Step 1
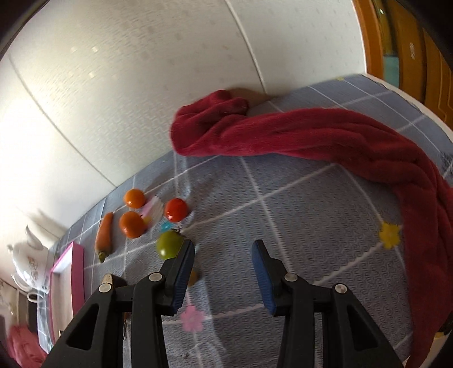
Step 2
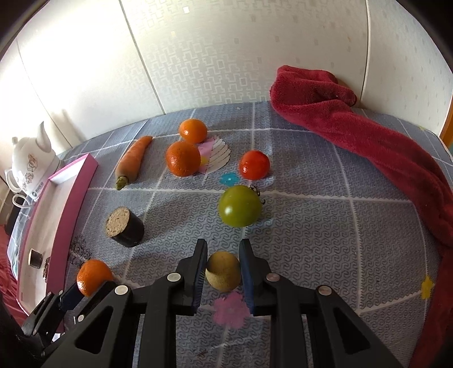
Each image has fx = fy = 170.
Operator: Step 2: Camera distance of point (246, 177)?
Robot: Around 16.4 centimeters.
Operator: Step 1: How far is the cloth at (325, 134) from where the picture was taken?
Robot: Around 14.8 centimeters.
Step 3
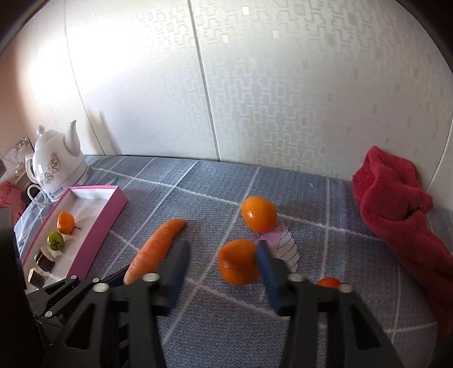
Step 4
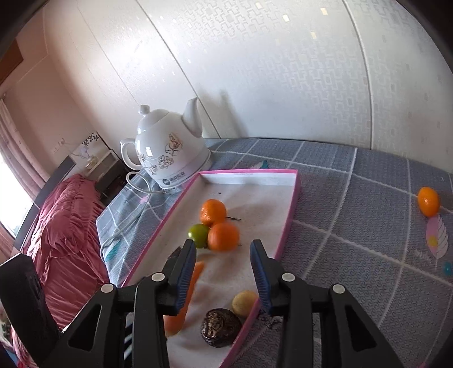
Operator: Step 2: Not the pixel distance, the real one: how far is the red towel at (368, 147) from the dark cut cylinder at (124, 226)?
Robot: Around 25.8 centimeters.
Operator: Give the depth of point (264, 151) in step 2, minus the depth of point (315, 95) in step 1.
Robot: -6.9 centimeters.
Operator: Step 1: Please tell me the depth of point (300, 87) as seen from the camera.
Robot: Around 29.7 centimeters.
